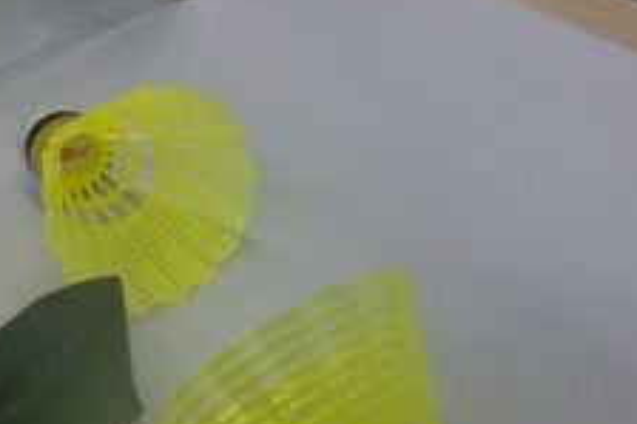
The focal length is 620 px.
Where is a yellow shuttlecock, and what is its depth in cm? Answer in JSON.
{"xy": [140, 163], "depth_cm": 20.4}
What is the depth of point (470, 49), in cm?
29.0
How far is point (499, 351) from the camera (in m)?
0.18
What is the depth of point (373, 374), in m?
0.12
